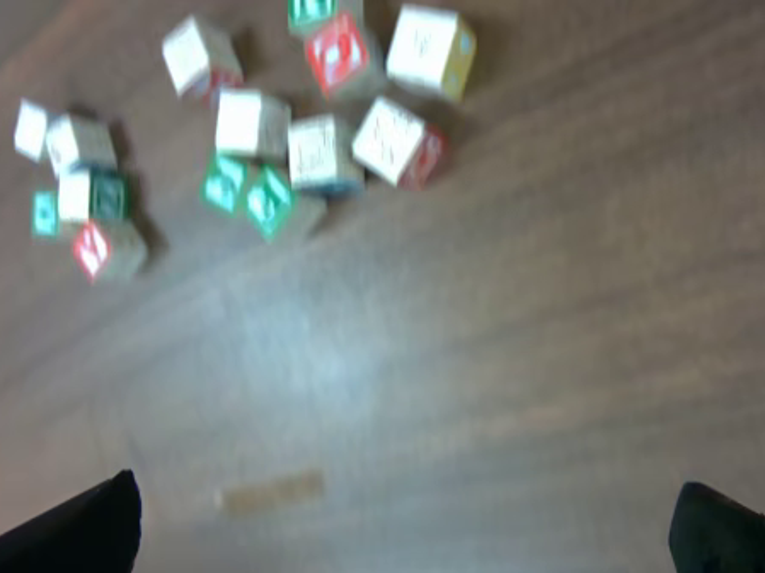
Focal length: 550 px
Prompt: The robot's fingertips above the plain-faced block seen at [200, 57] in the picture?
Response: No.

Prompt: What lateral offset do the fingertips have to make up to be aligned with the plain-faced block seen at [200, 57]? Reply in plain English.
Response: 11.9 cm to the left to line up with the plain-faced block seen at [200, 57].

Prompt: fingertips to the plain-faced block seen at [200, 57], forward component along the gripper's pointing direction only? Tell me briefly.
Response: Around 27.2 cm to go.

